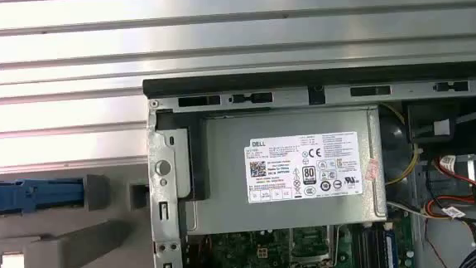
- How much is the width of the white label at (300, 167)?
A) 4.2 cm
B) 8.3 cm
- A
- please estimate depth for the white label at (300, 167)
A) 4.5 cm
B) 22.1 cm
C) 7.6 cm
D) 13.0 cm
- B
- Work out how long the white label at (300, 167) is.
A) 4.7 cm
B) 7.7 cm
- B
